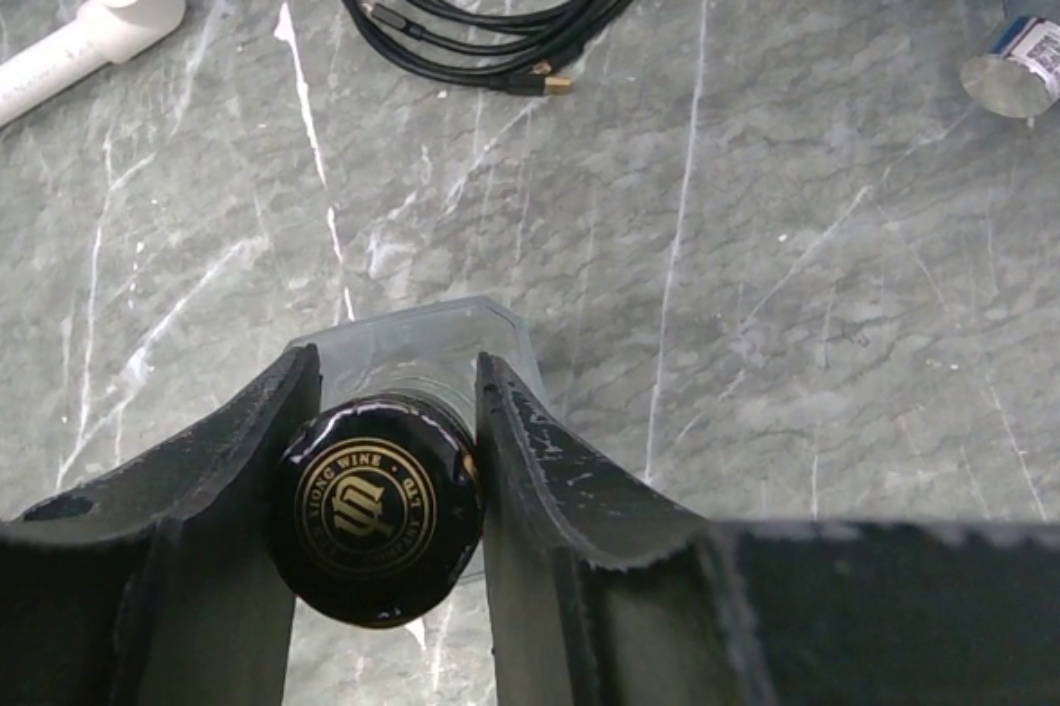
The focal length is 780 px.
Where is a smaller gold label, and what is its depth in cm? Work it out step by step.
Pixel: (367, 506)
Endpoints: (295, 508), (436, 508)
Size in pixels = 436 - 295 = 141 px
Real size ~ 1.9 cm
Distance = focal length * real size / size in pixels = 780 * 1.9 / 141 = 10.5 cm
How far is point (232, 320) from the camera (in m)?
0.393
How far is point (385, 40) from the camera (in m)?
0.395
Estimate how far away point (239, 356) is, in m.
0.391
